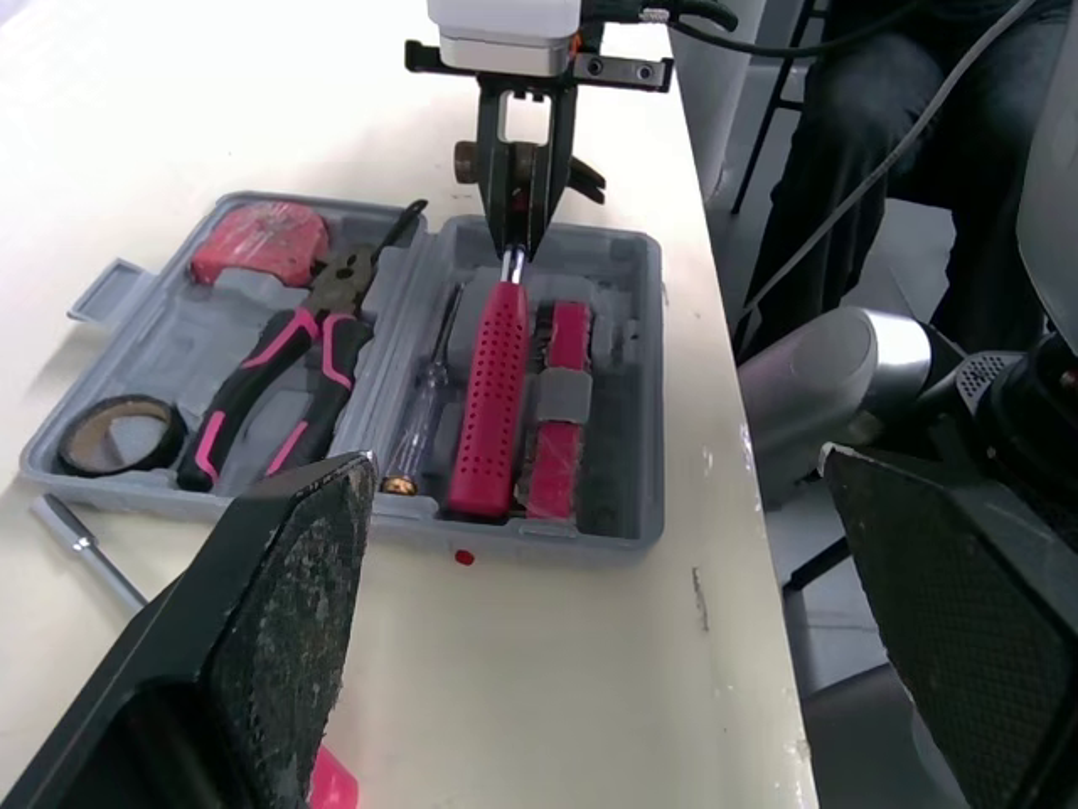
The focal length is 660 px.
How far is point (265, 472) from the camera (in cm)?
25.4
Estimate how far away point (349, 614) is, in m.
0.088
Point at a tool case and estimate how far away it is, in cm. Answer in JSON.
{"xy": [186, 332], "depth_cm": 30.2}
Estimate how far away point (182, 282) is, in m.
0.315
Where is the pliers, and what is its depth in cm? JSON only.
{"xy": [327, 312], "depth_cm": 30.1}
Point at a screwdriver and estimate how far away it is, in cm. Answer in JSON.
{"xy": [406, 462], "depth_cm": 25.4}
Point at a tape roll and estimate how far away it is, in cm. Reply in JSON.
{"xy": [113, 439], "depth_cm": 25.6}
